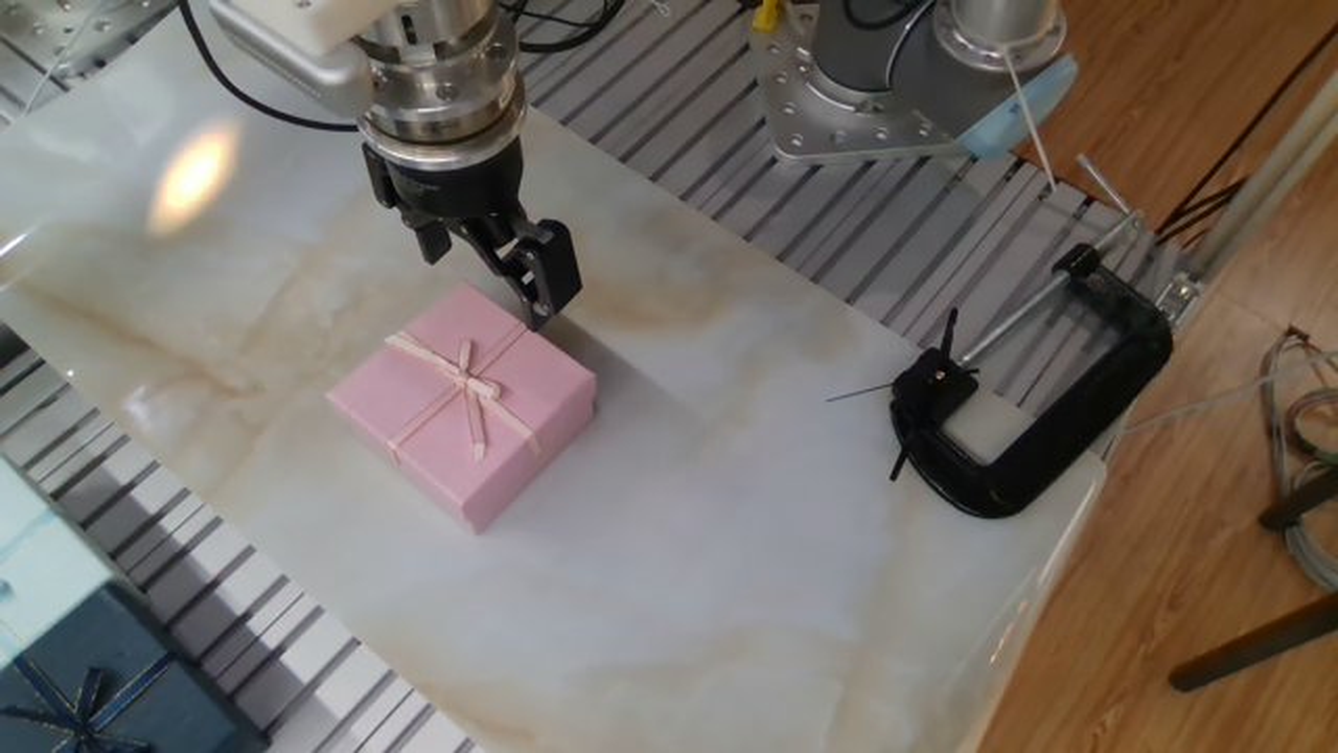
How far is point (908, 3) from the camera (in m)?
0.90
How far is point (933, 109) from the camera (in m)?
0.91
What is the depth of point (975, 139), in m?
0.89
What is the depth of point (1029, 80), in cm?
84.0
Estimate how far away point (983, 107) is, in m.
0.86
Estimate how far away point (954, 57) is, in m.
0.84
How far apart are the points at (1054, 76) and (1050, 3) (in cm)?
8.3
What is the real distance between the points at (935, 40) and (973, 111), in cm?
7.2
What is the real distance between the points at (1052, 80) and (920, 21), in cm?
13.2
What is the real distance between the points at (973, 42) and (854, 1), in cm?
13.9
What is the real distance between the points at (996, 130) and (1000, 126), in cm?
0.5
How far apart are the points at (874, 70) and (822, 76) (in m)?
0.08
